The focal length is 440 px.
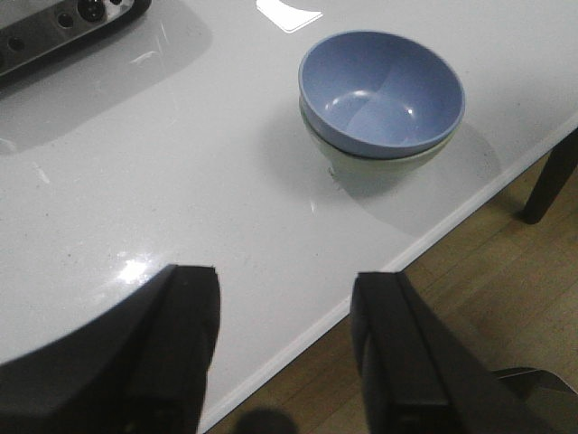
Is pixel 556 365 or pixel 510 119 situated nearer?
pixel 510 119

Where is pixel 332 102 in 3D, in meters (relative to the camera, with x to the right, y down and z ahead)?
(0.040, -0.087, 0.408)

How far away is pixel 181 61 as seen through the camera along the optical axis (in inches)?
19.75

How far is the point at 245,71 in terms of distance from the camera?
48.4 cm

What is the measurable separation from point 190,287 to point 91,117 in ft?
1.37

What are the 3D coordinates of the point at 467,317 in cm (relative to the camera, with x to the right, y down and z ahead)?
(42.4, 28.8, 106.4)

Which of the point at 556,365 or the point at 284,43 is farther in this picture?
the point at 556,365

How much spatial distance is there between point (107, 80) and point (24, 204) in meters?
0.17

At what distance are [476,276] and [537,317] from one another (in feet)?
0.52

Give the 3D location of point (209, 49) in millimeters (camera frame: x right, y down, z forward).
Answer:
(-91, -169, 510)

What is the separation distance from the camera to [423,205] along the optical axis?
0.38m

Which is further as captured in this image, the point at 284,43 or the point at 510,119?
the point at 284,43

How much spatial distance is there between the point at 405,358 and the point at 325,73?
1.134 feet

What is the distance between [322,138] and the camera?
34.8 centimetres

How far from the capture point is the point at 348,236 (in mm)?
367

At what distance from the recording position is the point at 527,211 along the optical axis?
1.17 m

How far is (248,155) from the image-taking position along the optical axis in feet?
1.39

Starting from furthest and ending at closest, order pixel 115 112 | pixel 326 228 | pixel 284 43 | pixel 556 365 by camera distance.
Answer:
pixel 556 365
pixel 284 43
pixel 115 112
pixel 326 228

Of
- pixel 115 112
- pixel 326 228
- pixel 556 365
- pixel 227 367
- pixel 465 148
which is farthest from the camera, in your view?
pixel 556 365

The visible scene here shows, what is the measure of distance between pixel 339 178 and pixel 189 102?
183 millimetres

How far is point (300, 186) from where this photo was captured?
398 mm

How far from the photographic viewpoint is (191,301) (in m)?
0.10

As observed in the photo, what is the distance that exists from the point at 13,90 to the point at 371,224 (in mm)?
423
